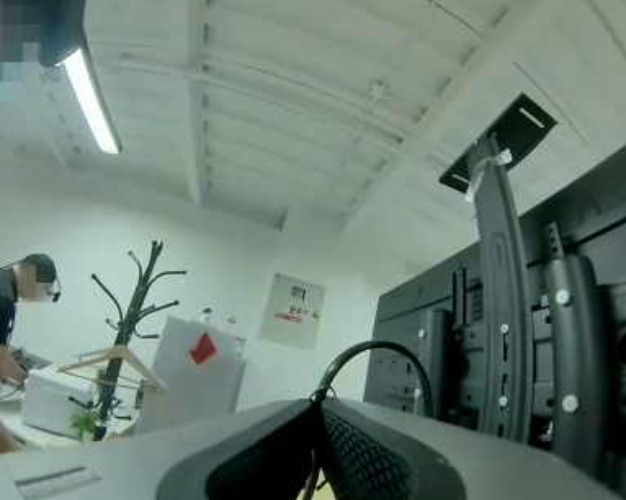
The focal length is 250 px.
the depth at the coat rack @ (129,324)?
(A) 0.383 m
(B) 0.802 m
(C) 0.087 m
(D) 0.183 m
(B)
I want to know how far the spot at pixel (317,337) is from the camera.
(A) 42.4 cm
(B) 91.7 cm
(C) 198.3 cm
(C)
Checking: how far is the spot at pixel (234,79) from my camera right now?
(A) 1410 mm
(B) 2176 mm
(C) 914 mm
(A)
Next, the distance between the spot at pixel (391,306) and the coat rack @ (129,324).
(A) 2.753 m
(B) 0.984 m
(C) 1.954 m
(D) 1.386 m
(B)
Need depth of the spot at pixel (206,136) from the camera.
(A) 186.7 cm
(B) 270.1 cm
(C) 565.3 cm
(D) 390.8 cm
(A)
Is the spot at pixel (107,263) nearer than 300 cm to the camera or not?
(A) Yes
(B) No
(A)
